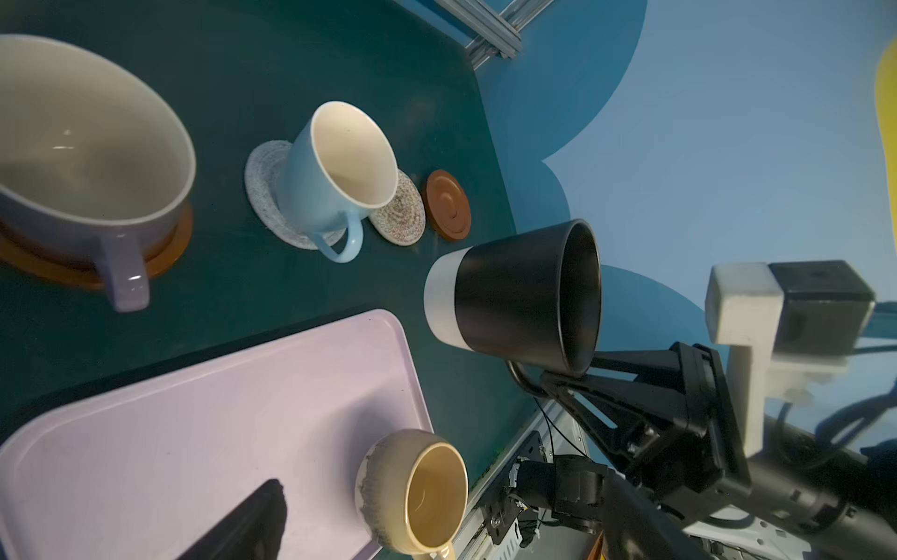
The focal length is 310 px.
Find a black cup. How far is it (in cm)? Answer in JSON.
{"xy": [512, 292], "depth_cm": 18.0}
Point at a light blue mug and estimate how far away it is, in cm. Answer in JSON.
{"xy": [356, 183], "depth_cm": 31.7}
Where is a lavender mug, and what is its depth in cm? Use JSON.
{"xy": [98, 158], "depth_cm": 20.4}
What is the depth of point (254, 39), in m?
0.321
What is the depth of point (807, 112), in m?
0.451
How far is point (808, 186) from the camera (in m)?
0.465
